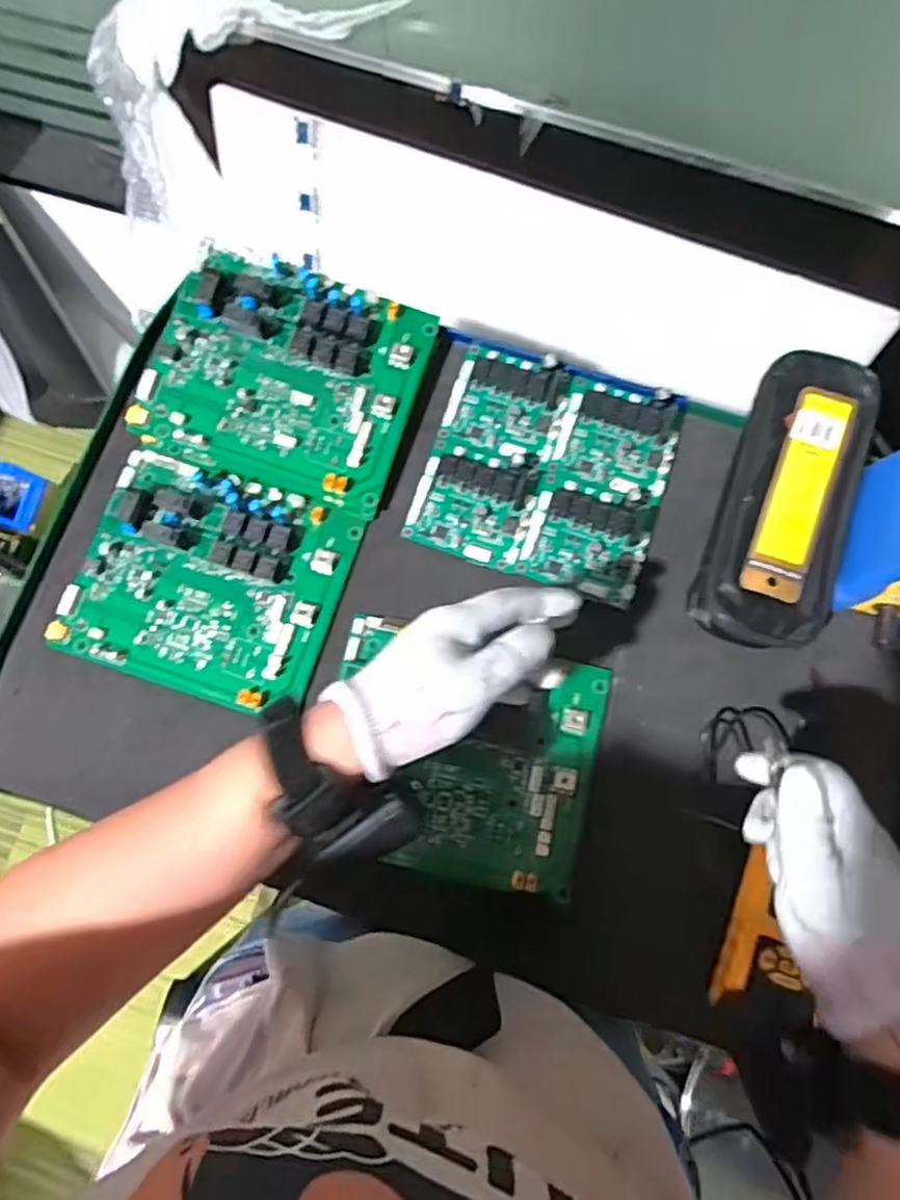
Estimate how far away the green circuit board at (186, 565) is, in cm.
52.7
